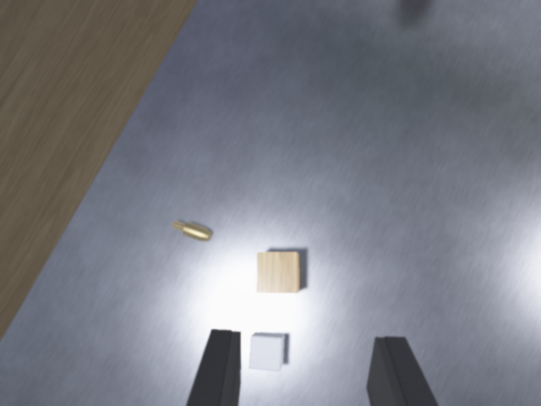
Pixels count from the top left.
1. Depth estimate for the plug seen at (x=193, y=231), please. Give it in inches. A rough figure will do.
15 in or so.
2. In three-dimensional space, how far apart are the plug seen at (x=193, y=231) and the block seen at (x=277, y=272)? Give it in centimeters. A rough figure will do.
Somewhere around 10 cm.
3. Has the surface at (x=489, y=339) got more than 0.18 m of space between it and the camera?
yes
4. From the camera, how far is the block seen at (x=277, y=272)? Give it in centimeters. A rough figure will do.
35 cm, roughly.
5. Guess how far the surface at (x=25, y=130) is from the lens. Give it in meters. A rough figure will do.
That's 1.47 m.
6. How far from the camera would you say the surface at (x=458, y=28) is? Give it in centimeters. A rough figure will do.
I'd say 41 cm.
